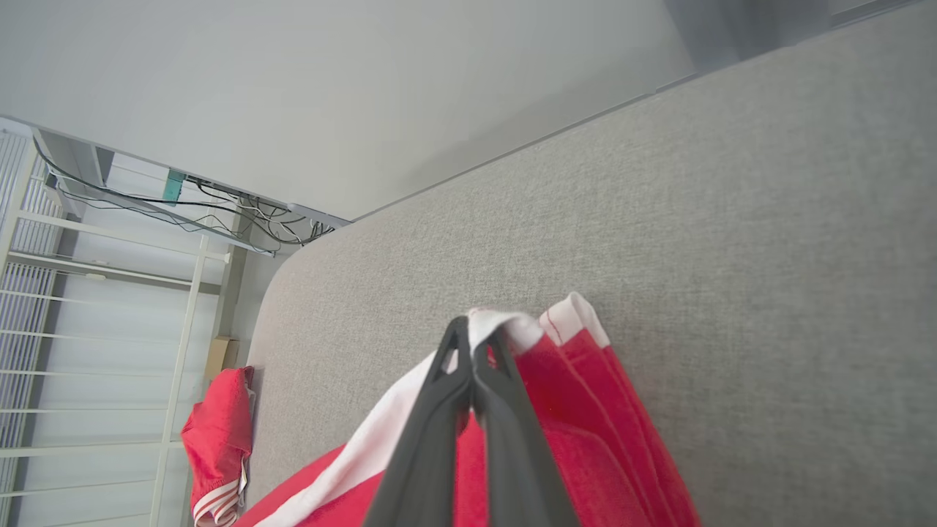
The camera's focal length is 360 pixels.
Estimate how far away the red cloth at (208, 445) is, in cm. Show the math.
Physical span ≈ 7.5 cm
Endpoints: (183, 445), (251, 446)
Span in pixels = sqrt((251 - 183)^2 + (446 - 445)^2) = 68 px
Distance from the camera = focal length * physical span / span in pixels = 360 * 7.5 / 68 = 39.7 cm
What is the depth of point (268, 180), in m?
0.708
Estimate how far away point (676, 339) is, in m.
0.140
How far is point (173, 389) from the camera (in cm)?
161.9
